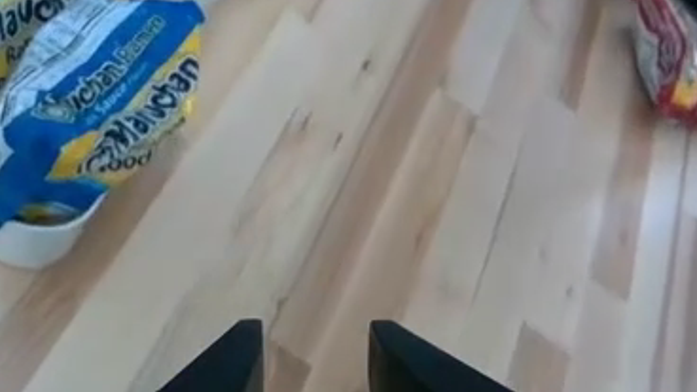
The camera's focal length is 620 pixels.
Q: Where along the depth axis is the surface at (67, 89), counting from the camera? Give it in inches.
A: around 9.3 inches
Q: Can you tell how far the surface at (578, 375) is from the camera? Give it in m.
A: around 0.464 metres
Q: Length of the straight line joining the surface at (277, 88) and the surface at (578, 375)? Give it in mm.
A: around 301 millimetres
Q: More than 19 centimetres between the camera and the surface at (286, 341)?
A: yes
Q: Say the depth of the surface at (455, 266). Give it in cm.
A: around 45.1 centimetres
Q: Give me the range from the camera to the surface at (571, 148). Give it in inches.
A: around 22.5 inches
